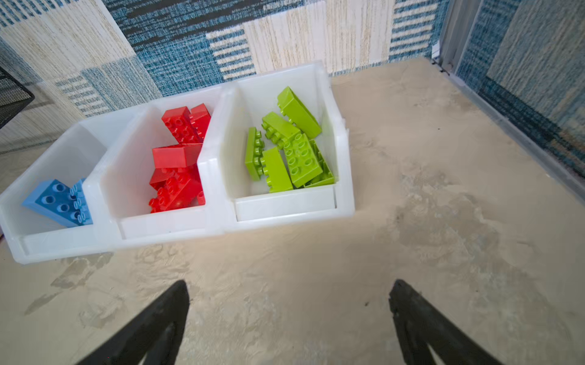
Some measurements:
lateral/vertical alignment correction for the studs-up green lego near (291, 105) Right by 0.5 cm and up by 5.2 cm
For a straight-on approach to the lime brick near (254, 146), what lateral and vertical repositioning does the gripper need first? Left by 3.9 cm and up by 0.9 cm
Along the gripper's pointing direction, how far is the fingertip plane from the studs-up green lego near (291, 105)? Approx. 19.2 cm
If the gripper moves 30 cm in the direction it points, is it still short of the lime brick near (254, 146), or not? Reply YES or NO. NO
